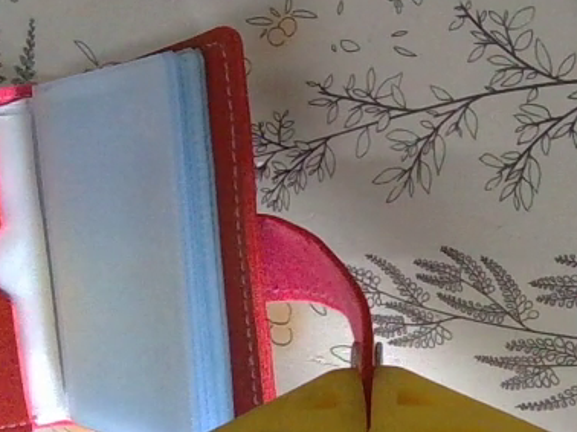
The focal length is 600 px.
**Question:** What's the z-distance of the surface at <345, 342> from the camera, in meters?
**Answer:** Approx. 0.151 meters

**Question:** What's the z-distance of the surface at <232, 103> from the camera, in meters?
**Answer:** Approx. 0.131 meters

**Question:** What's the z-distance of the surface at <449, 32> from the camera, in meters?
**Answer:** Approx. 0.130 meters

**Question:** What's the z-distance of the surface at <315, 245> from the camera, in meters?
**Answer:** Approx. 0.133 meters

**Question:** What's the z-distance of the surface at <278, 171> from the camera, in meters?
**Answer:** Approx. 0.155 meters

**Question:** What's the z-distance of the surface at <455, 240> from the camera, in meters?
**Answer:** Approx. 0.135 meters

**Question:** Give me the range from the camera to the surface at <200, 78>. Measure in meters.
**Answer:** Approx. 0.134 meters

